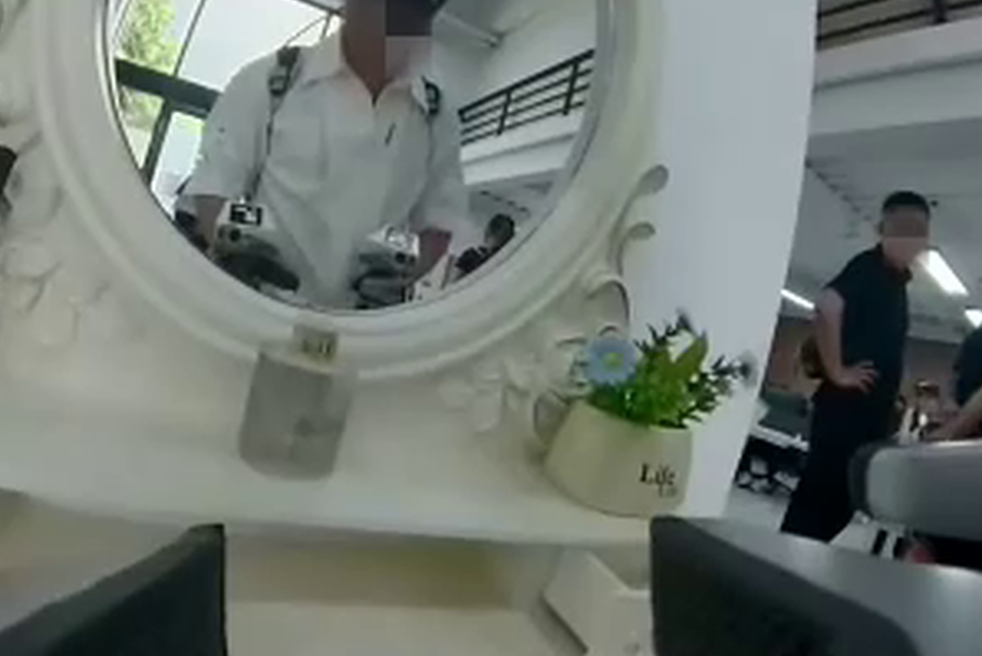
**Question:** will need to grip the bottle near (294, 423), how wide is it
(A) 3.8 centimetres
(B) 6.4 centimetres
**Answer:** (B) 6.4 centimetres

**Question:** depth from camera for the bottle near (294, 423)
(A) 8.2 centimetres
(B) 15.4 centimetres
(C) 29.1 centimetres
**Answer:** (C) 29.1 centimetres

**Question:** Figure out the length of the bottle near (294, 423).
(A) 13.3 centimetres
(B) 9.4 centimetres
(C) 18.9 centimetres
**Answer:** (B) 9.4 centimetres

